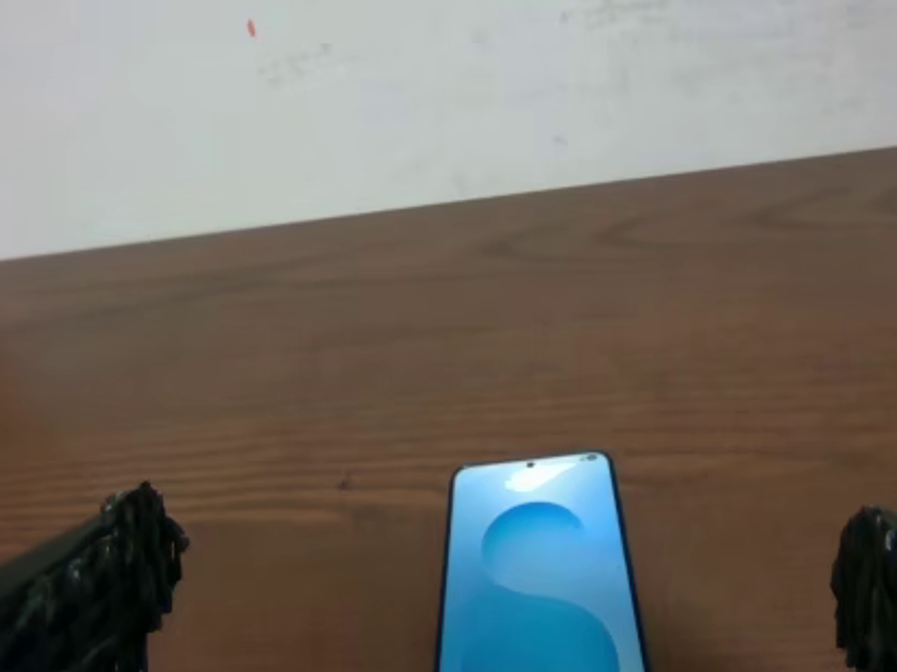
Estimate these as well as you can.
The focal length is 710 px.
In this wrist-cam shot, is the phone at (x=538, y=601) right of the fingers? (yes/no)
Yes

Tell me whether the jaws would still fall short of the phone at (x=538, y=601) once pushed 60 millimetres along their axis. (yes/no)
Yes

